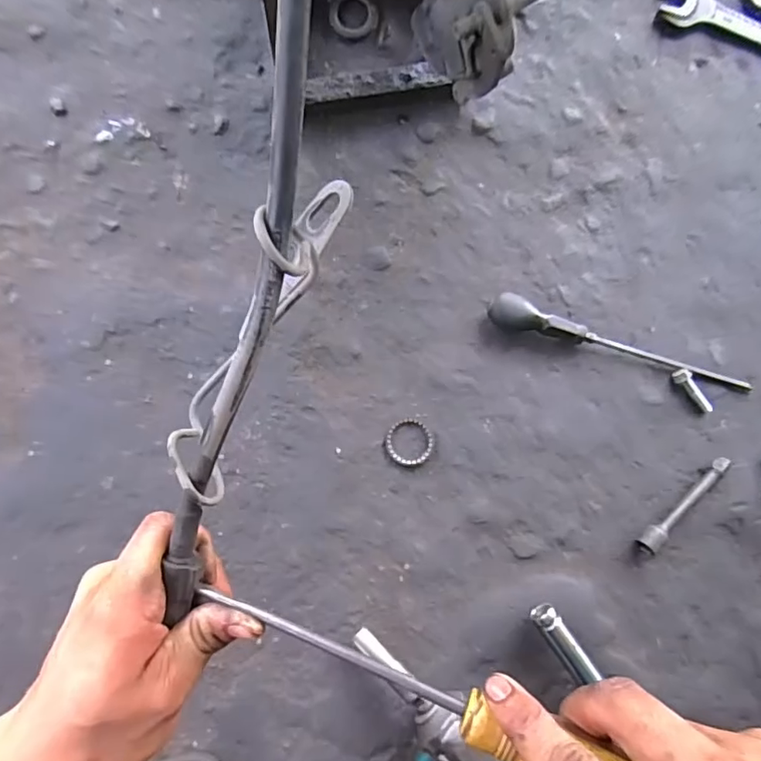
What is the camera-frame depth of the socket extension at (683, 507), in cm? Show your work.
Edges: (730, 459), (638, 551)
Physical size parallel to the image plane ≈ 13.4 cm
Apparent size = √((730 − 638)² + (551 − 459)²) = 130 px
Focal length ≈ 530 px
Distance from the camera = focal length × physical size ÷ apparent size = 530 × 13.4 ÷ 130 = 54.6 cm
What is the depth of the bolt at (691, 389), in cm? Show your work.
Edges: (674, 370), (712, 411)
Physical size parallel to the image plane ≈ 5.9 cm
Apparent size = √((712 − 674)² + (411 − 370)²) = 56 px
Distance from the camera = focal length × physical size ÷ apparent size = 530 × 5.9 ÷ 56 = 55.8 cm
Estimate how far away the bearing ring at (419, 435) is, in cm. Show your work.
Edges: (382, 444), (435, 444)
Physical size parallel to the image plane ≈ 5.5 cm
Apparent size = 435 − 382 = 53 px
Distance from the camera = focal length × physical size ÷ apparent size = 530 × 5.5 ÷ 53 = 55.0 cm
